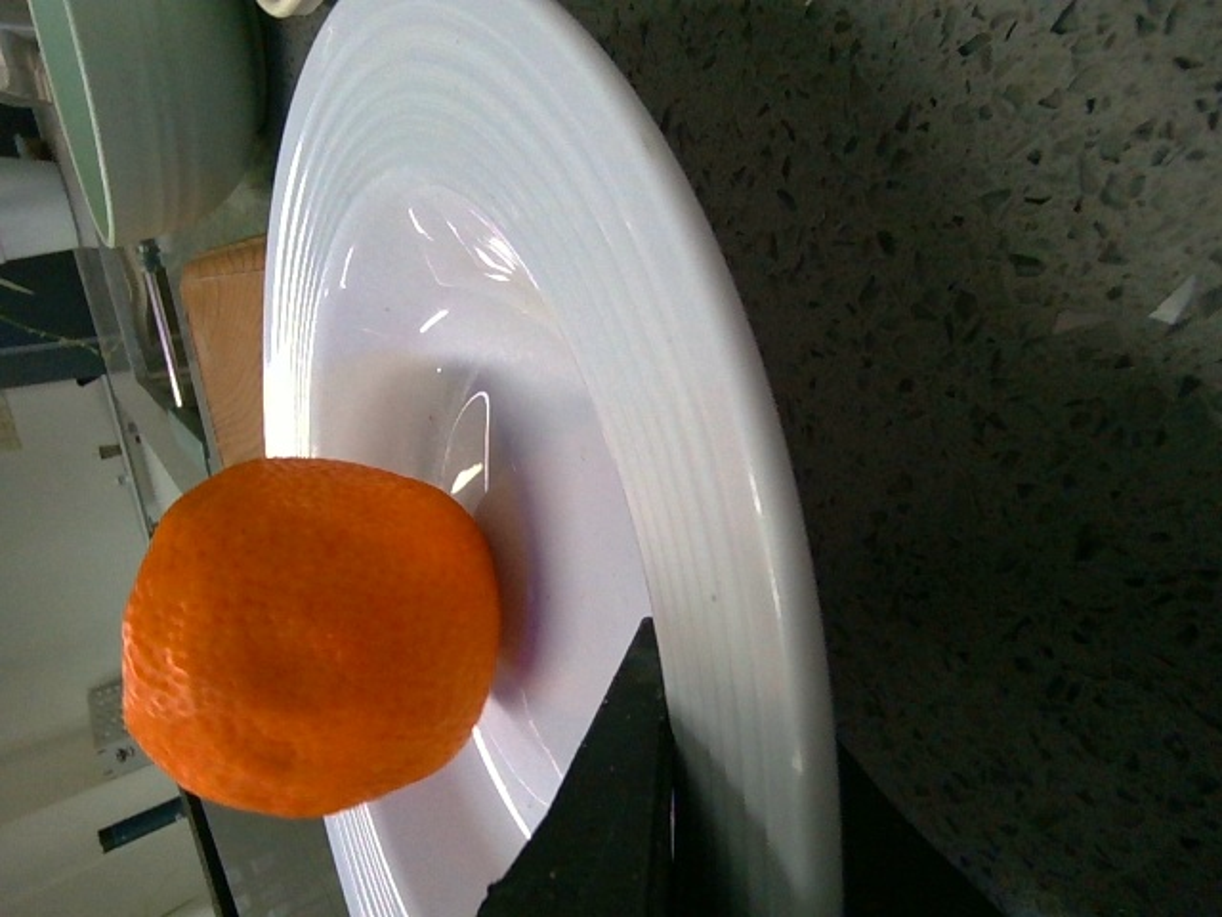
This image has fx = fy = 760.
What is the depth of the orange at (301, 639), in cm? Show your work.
Real span ≈ 6.5 cm
Edge pixels: (123, 639), (497, 639)
Apparent span = 497 - 123 = 374 px
Distance = focal length * real span / apparent span = 760 * 6.5 / 374 = 13.2 cm
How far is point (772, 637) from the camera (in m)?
0.061
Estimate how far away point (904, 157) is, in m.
0.088
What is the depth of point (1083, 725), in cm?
8.5
